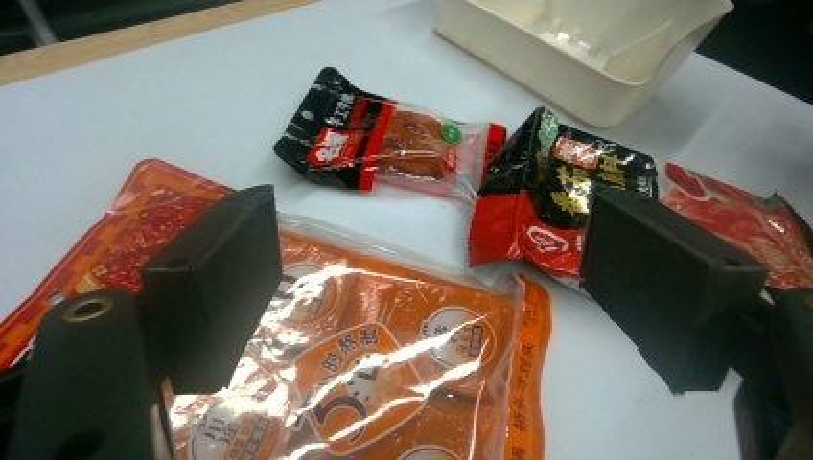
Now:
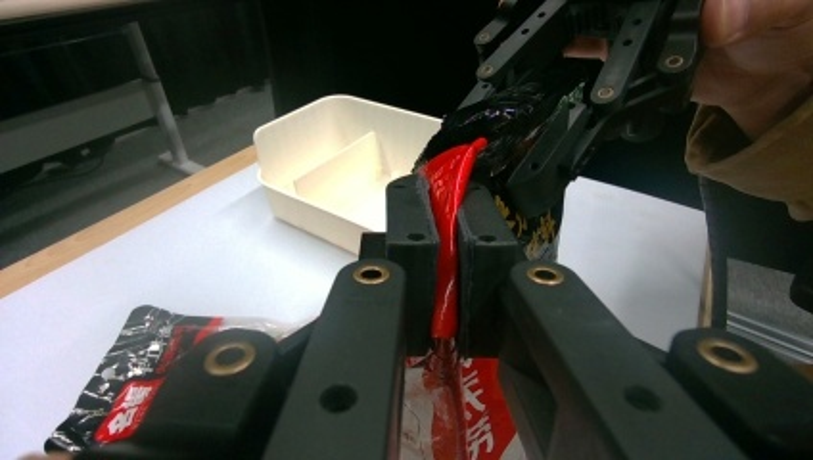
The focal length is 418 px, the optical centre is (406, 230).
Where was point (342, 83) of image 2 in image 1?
out of view
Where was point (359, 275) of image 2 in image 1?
on the gripper
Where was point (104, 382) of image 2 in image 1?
[305, 120]
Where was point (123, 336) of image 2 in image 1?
[314, 89]
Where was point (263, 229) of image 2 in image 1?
[422, 39]
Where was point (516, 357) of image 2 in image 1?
on the gripper
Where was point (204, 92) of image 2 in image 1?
out of view
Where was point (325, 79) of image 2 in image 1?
out of view
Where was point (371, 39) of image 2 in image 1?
out of view
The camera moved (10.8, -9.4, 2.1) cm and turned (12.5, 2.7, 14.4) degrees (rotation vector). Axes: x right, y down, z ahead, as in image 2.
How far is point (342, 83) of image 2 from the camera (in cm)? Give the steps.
Same point in image 1: out of view, so can't triangulate
Depth: about 140.9 cm
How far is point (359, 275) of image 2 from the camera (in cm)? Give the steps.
Same point in image 1: it moves with the camera, so can't triangulate
Depth: about 7.8 cm
